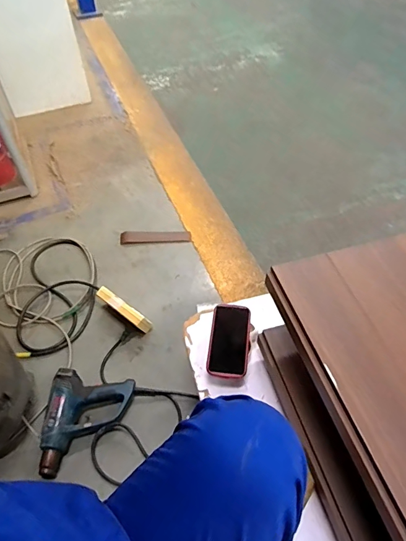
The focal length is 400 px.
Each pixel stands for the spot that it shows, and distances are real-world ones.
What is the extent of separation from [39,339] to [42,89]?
4.117 ft

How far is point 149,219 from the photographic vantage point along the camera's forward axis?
138.9 cm

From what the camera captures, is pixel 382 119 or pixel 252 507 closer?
pixel 252 507

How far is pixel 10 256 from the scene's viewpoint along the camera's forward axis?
133.3 centimetres

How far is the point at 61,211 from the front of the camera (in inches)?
57.30

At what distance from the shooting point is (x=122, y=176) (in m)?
1.538

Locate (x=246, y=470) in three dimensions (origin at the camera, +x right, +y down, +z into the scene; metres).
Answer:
(0.034, 0.161, 0.315)

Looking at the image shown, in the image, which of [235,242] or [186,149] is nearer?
[235,242]

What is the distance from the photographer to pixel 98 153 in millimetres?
1655

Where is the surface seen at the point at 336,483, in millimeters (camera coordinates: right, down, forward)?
(220, 351, 648)

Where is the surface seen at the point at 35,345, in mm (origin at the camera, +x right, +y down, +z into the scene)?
(-463, 209, 1105)

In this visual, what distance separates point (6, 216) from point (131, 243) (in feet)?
1.646

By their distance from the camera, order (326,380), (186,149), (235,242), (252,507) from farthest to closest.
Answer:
(186,149) → (235,242) → (326,380) → (252,507)

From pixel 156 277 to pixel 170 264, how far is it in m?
0.065

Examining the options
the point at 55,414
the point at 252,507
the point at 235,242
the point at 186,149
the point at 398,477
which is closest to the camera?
the point at 252,507

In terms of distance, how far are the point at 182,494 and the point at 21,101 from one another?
1.925 m

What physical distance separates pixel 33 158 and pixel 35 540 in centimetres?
165.7

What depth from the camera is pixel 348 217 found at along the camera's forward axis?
1387 mm

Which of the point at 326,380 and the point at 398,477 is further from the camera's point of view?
the point at 326,380

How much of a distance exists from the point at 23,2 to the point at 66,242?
3.458ft

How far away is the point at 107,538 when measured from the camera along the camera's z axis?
1.121 ft

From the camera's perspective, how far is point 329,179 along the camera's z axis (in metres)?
1.530

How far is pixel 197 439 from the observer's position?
34.6 centimetres
